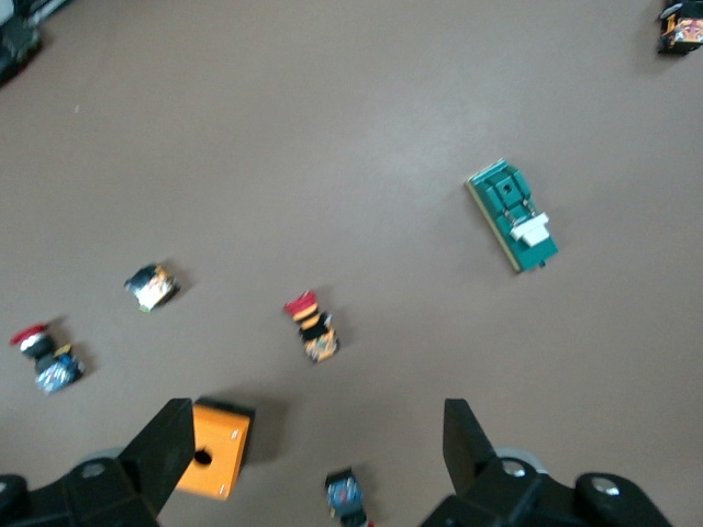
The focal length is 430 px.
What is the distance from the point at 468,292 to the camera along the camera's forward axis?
19.60 inches

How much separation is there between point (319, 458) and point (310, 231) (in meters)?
0.275

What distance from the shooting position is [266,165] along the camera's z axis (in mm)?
494

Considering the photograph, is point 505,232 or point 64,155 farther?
point 64,155

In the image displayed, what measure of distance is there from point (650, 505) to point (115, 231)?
54.6 cm

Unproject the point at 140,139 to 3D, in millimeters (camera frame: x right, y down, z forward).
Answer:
(-251, -150, 495)

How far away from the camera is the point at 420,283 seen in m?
0.498

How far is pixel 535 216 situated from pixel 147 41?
1.576 feet

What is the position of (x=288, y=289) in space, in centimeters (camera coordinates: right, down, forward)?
(-7.8, 2.5, 50.2)

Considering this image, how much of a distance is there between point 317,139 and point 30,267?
0.379 m

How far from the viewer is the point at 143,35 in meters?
0.486

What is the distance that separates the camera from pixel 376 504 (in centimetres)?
51.7

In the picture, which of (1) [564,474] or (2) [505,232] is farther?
(1) [564,474]

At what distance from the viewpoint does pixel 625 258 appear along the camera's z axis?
49.0 centimetres

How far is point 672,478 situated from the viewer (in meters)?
0.506

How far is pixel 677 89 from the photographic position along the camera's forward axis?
47.7cm

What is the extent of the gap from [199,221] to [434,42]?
340 millimetres

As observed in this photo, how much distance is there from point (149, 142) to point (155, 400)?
309mm

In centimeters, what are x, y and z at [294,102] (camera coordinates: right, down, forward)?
(-6.9, -19.1, 48.8)

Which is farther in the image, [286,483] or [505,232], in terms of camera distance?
[286,483]

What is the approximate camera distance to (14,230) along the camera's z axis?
505 mm
